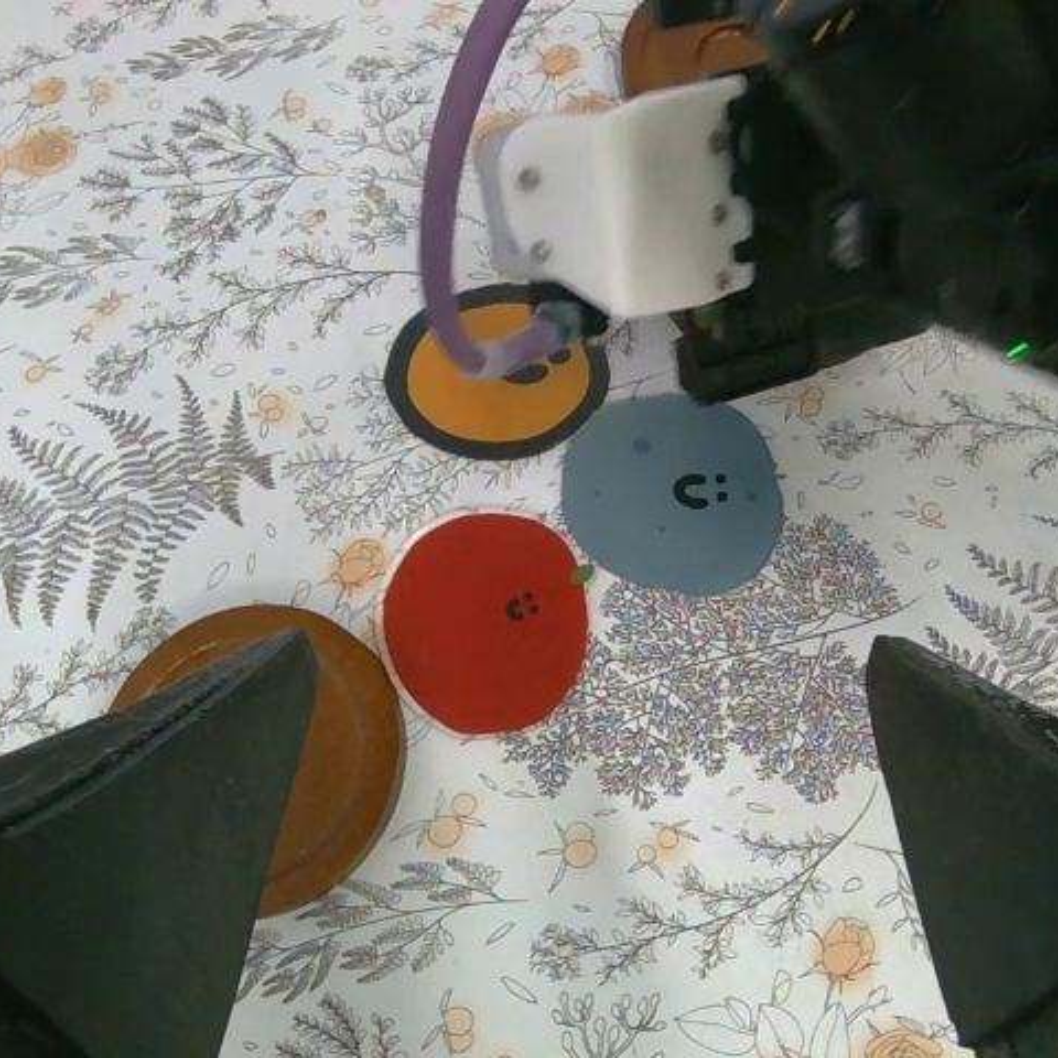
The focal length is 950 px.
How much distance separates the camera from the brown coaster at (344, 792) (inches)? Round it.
13 inches or so.
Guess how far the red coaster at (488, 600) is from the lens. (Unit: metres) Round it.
0.36 metres, roughly.
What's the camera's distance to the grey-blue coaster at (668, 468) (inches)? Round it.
15 inches from the camera.
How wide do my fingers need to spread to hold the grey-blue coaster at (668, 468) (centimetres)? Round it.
8 centimetres or so.
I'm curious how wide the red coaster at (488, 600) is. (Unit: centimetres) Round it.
About 8 centimetres, judging by the image.
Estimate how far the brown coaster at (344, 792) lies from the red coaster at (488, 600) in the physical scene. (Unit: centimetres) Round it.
About 8 centimetres apart.
